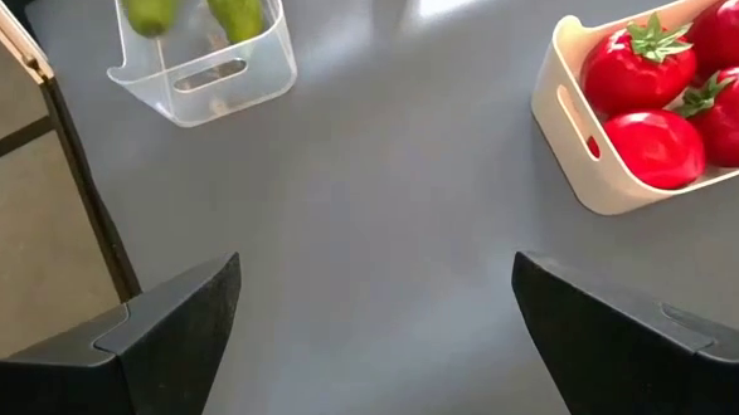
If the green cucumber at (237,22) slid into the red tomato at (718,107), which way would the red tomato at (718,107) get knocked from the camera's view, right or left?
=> Right
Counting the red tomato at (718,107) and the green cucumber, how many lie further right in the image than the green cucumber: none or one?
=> One
